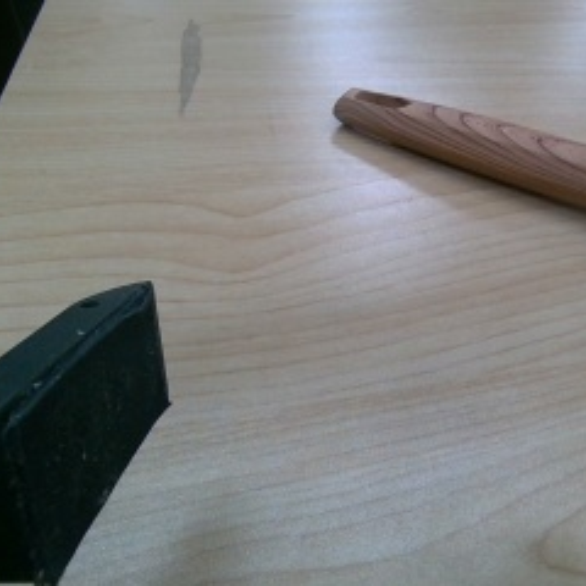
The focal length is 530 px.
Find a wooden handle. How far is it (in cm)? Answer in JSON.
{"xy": [557, 167], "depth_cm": 17.6}
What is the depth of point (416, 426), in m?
0.129
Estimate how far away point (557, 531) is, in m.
0.114
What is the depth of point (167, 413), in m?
0.127
